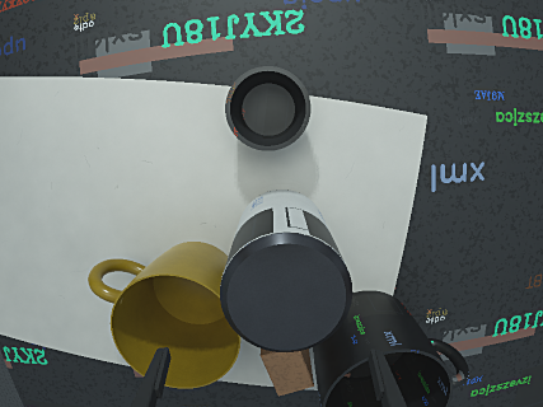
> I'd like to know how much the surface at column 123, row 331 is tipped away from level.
approx. 88°
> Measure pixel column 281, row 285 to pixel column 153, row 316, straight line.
approx. 15.5 cm
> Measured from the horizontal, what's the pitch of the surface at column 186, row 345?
approx. 85°
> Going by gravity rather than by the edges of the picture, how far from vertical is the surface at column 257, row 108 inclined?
approx. 90°
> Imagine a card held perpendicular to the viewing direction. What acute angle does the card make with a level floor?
approx. 12°
